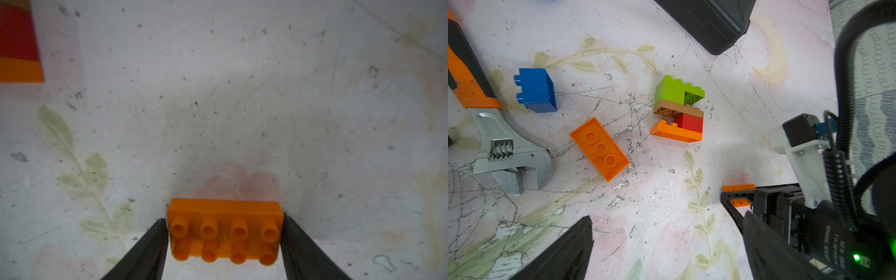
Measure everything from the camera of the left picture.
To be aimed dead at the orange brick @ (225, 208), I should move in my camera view up.
